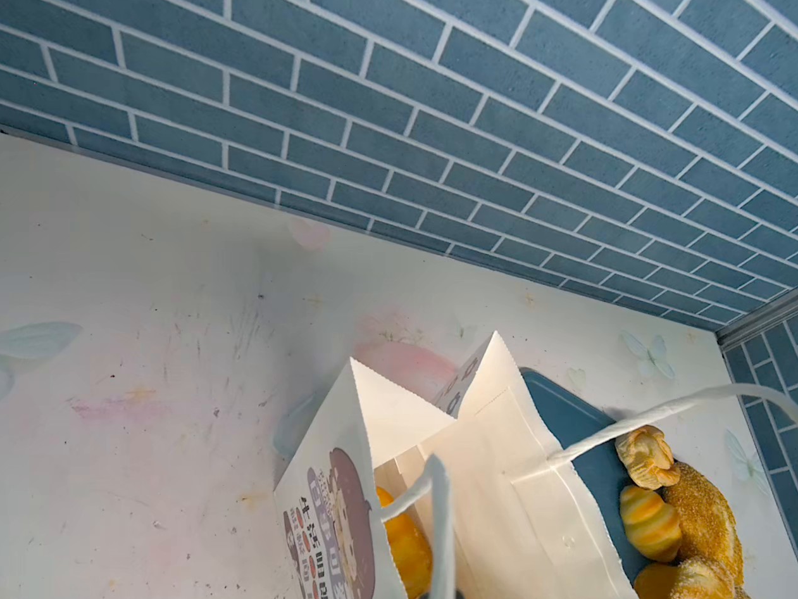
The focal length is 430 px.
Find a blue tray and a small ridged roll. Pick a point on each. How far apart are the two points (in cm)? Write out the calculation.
Blue tray: pixel (570, 416), depth ≈ 60.4 cm
Small ridged roll: pixel (650, 519), depth ≈ 52.7 cm
Offset across the image ≈ 13.3 cm
Depth offset = 60.4 - 52.7 = 7.7 cm
Straight-line distance = √(offset across the image² + depth offset²) = √(13.3² + 7.7²) = 15.4 cm
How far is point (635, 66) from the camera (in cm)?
43.3
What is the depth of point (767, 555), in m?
0.668
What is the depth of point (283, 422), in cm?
42.4
